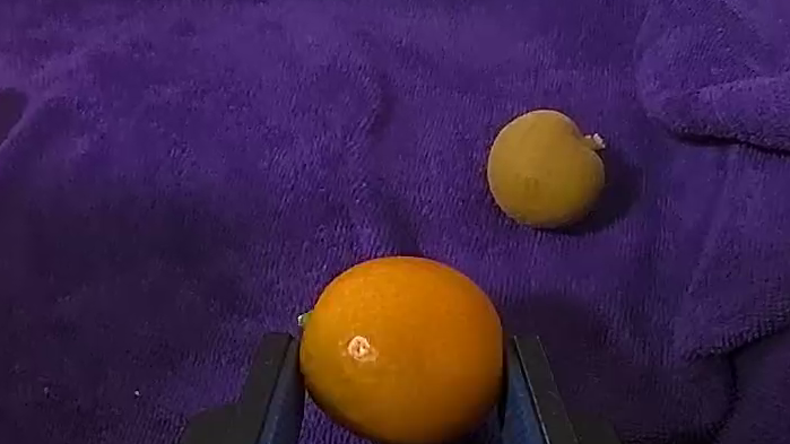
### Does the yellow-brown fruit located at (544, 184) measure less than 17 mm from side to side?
no

